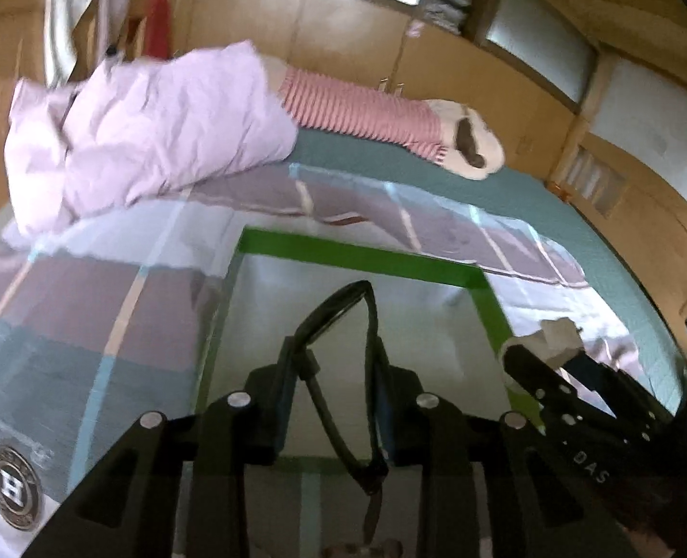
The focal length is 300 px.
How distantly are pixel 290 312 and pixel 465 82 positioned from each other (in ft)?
3.81

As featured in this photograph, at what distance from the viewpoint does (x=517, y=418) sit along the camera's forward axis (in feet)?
0.21

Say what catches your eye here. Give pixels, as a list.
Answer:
- thin black looped strap (364, 345)

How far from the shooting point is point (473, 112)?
82.8 cm

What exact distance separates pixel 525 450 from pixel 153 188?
467 millimetres

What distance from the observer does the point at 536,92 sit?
3.083ft

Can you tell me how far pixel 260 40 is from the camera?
2.375 feet

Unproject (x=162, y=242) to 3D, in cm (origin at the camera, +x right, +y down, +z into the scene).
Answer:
(-22.7, -4.5, 31.9)

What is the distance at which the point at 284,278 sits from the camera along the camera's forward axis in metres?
0.31

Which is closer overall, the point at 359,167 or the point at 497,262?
the point at 497,262

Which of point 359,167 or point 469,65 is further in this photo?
point 469,65

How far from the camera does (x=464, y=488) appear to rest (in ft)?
0.15

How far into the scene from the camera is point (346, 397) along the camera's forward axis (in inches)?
9.75

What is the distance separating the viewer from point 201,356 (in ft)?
0.78

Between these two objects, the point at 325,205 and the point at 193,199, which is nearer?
the point at 193,199

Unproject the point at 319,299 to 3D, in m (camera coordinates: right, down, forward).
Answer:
(-0.026, 0.022, 0.318)

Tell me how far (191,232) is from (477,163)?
0.82 m

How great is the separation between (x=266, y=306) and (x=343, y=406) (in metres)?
0.13
